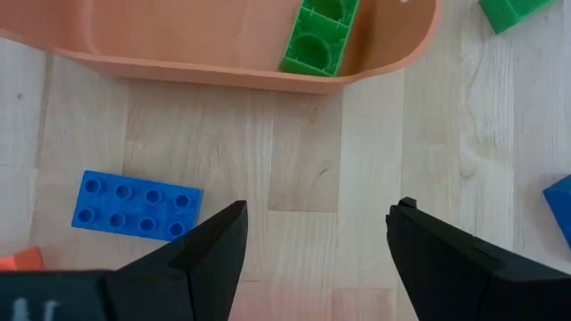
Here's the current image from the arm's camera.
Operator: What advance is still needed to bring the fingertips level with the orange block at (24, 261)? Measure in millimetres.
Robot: 30 millimetres.
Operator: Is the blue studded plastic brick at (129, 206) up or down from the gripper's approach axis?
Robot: Down.
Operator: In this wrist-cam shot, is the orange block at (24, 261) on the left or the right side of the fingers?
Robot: Left.
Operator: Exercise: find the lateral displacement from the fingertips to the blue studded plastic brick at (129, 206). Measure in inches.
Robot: Left 3.8 inches.
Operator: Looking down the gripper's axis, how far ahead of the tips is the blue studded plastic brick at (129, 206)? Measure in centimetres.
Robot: 4.3 centimetres.
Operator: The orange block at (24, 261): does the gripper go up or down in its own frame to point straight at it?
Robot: Down.
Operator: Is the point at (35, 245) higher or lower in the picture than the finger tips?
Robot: Lower.
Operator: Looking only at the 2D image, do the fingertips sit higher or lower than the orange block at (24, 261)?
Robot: Higher.
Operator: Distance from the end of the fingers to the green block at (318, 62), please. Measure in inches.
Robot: 3.9 inches.
